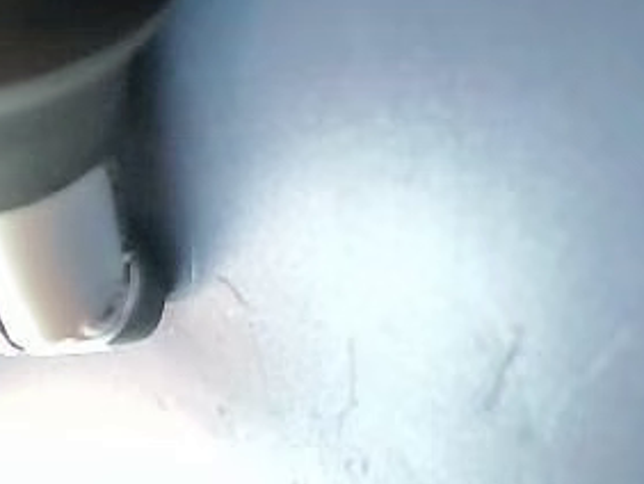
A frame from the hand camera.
Operator: the depth at the spot at pixel (464,300)?
[A] 2.9 in [B] 1.2 in [C] 1.9 in [D] 0.8 in
Robot: A
Operator: Please report the distance between the lens and the spot at pixel (435,249).
[A] 1.8 in [B] 2.9 in
Robot: B
Operator: Please tell me the depth of the spot at pixel (565,275) as seen from the camera.
[A] 0.4 in [B] 2.6 in [C] 0.8 in [D] 1.4 in
Robot: B
Operator: What's the z-distance of the spot at pixel (485,343) from the camera?
[A] 3.0 in [B] 1.9 in
Robot: A
Operator: What's the depth to the spot at pixel (329,334)?
[A] 3.5 in [B] 1.8 in
Robot: A
